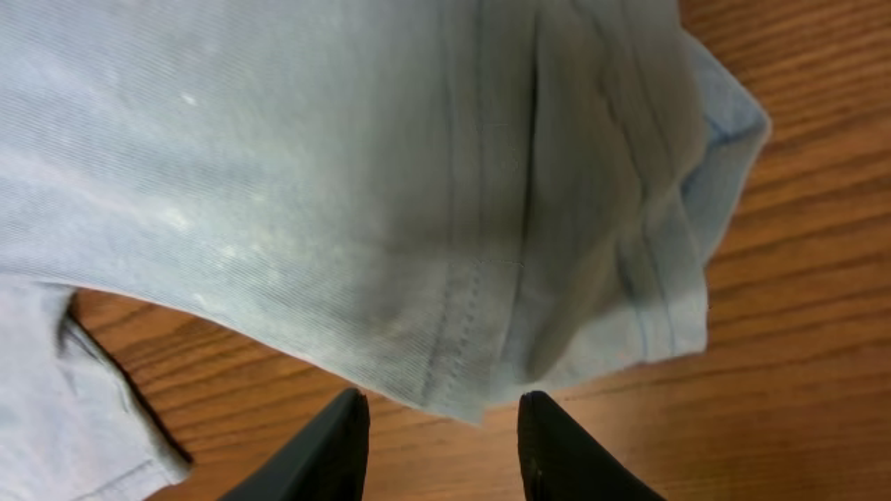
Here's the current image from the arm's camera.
The straight-line distance between the gripper tips and the cloth at (415, 183) is 6.3 cm.
